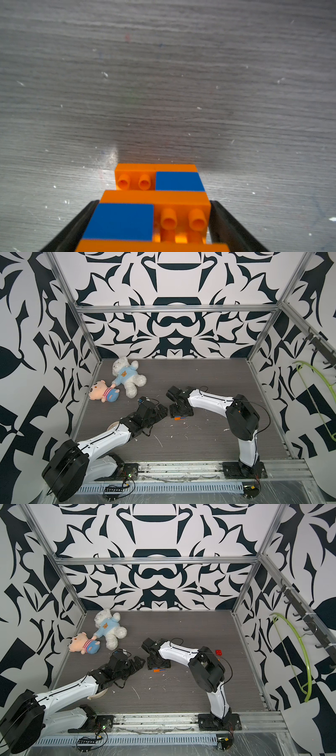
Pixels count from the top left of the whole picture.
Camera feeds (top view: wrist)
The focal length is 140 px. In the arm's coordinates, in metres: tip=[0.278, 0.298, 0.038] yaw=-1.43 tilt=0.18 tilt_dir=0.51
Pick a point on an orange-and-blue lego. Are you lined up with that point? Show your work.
Orange-and-blue lego: at (154, 196)
Going straight down, the gripper lands at: (162, 181)
Gap right in the picture ≈ -0.003 m
Gap up in the picture ≈ 0.016 m (measured in the arm's xy plane; from this camera angle, the point appears below the landing spot)
Picture right, in the arm's axes = (cos(yaw), sin(yaw)) = (cos(-1.43), sin(-1.43)) = (0.140, -0.990)
Picture up, in the arm's axes = (-sin(yaw), cos(yaw)) = (0.990, 0.140)
Move = gap right * picture right + gap up * picture up = -0.003 * (0.140, -0.990) + 0.016 * (0.990, 0.140) = (0.015, 0.005) m
Target = tip + move = (0.278, 0.298) + (0.015, 0.005) = (0.293, 0.303) m
Length of the move = sqrt(0.015^2 + 0.005^2) = 0.016 m
Lined up (within 0.02 m)? 0.016 < 0.02, so yes
